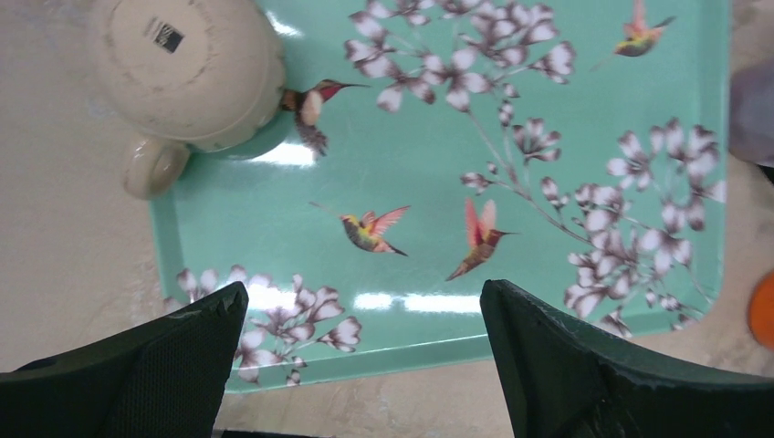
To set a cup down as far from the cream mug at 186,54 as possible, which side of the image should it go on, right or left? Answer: right
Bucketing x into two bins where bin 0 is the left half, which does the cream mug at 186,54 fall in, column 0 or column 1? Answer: column 0
